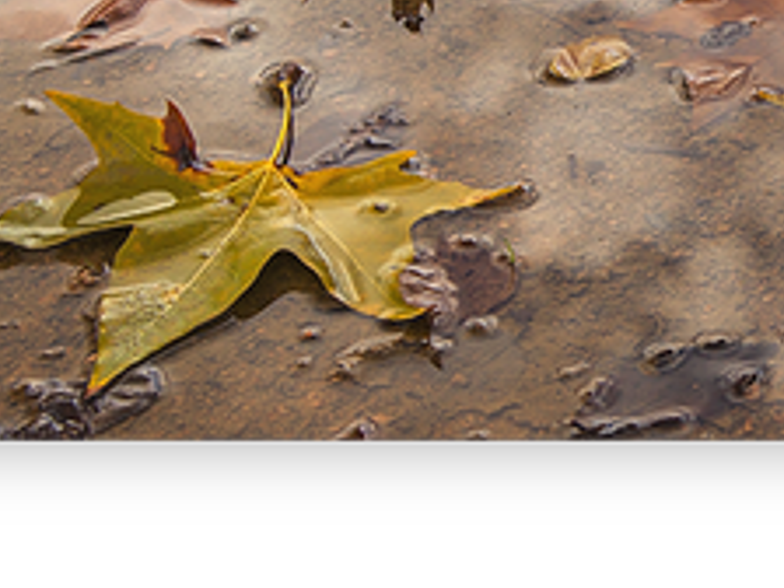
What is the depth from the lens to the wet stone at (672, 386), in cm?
129.7
